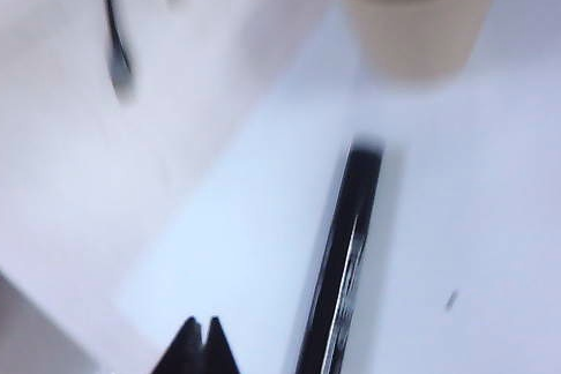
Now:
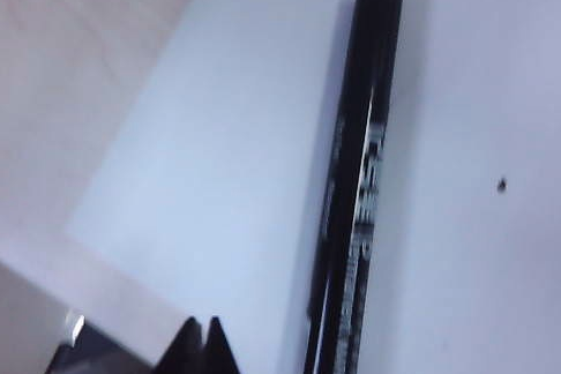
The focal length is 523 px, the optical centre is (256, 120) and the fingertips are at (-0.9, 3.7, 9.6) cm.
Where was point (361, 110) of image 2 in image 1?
[347, 227]
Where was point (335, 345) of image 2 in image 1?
out of view
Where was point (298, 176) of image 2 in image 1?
[297, 276]
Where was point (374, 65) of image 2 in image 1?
[359, 195]
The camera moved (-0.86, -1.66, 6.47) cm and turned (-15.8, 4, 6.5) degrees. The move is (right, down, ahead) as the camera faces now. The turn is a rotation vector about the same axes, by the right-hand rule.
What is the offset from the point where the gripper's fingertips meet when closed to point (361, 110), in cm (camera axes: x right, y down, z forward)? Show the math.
Same point in image 1: (347, 227)
Lens distortion: small
Corrected for the turn = (347, 227) rotated by (15.8, -4, -6.5) degrees = (312, 73)
Parallax in x = 312 - 361 = -49 px
Pixels from centre = 312 - 256 = 56 px
Depth = (focal length × move right - pixels from centre × move ahead) / parallax = (523 × (-0.86) - 56 × 6.47) / (-49) = (-449.78 - 362.32) / (-49) = -812.1 / (-49) = 16.6 cm
Right of the camera = (x - centre x) × depth / focal length = (361 - 256) × 16.6 / 523 = 3.3 cm
Down from the camera = (y - centre y) × depth / focal length = (110 - 120) × 16.6 / 523 = -0.3 cm
From the fingertips = (right, down, depth) - fingertips = (3.3, -0.3, 16.6) - (-0.9, 3.7, 9.6) = (4.2, -4.0, 7.0) cm
If I closed now, would that point be between the fingertips? no
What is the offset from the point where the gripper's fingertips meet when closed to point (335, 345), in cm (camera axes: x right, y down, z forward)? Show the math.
Same point in image 1: out of view, so can't triangulate
Depth ≈ 15.4 cm
Right of the camera = (x - centre x) × depth / focal length = (335 - 256) × 15.4 / 523 = 2.3 cm
Down from the camera = (y - centre y) × depth / focal length = (345 - 120) × 15.4 / 523 = 6.6 cm
From the fingertips = (right, down, depth) - fingertips = (2.3, 6.6, 15.4) - (-0.9, 3.7, 9.6) = (3.2, 2.9, 5.8) cm
If I closed now, would that point be between the fingertips? no
